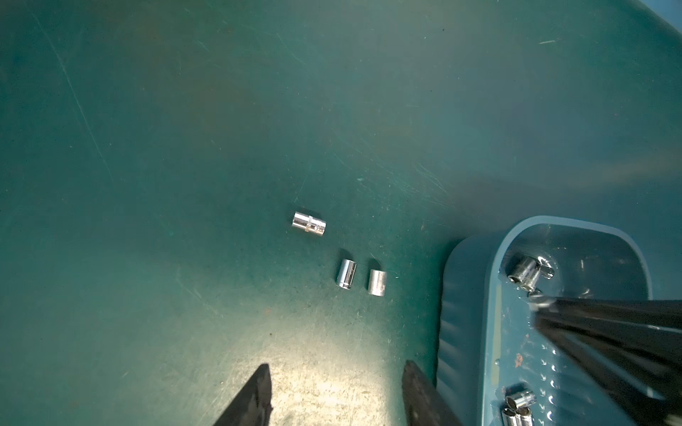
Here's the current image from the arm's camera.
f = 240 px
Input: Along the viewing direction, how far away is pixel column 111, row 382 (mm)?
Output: It's 152 millimeters away.
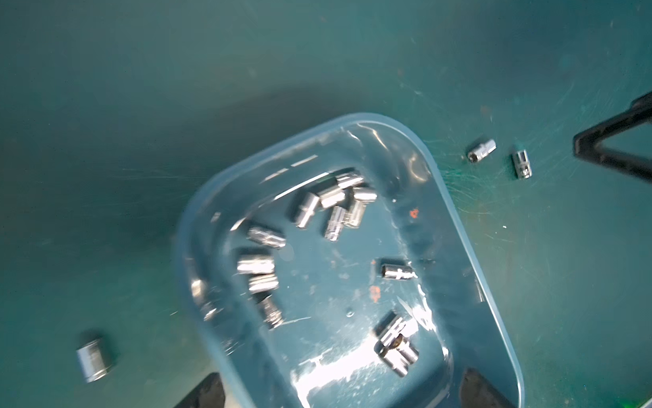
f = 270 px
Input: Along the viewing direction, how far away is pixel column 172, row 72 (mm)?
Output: It's 195 millimeters away.
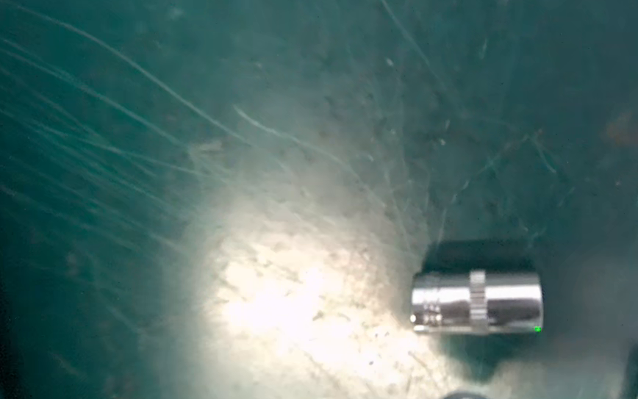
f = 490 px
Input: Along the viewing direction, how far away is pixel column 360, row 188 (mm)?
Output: It's 104 millimeters away.
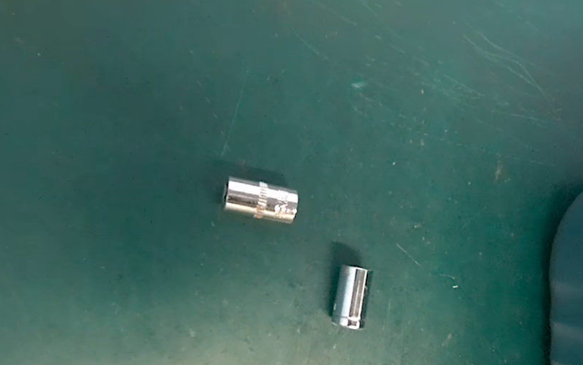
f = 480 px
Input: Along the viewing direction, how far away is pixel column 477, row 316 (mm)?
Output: It's 193 millimeters away.
